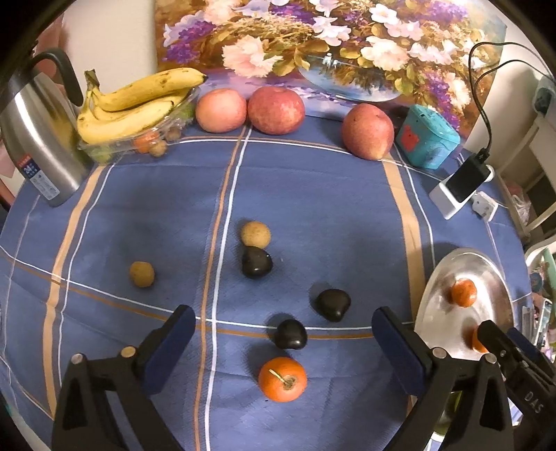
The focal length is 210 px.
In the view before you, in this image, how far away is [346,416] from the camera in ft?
0.451

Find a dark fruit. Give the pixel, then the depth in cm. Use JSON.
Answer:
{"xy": [291, 333], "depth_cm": 15.3}

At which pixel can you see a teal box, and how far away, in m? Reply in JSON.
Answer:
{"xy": [425, 137], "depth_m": 0.229}

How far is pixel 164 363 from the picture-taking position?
0.068m

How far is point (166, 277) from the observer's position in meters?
0.177

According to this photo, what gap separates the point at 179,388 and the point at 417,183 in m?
0.380

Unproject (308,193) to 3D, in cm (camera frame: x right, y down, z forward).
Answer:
(3.0, -5.5, 22.7)

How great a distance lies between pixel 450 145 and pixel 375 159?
5.44 inches

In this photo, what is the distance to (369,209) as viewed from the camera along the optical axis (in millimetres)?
224

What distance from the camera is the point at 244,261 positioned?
17.6cm

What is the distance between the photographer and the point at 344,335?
17.0cm

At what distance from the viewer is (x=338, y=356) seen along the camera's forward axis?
0.162 m

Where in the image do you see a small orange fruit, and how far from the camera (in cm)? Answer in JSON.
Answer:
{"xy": [282, 379], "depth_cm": 12.7}

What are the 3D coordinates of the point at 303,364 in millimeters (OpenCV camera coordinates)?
(18, 101, 158)

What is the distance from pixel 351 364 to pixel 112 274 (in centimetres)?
24.9

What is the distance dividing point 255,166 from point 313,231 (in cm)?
10.4

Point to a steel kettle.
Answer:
[38,146]

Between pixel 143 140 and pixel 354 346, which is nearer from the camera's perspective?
pixel 354 346

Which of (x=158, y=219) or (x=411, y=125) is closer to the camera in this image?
(x=158, y=219)

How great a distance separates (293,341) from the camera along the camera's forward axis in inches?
5.94

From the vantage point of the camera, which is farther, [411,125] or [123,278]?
[411,125]
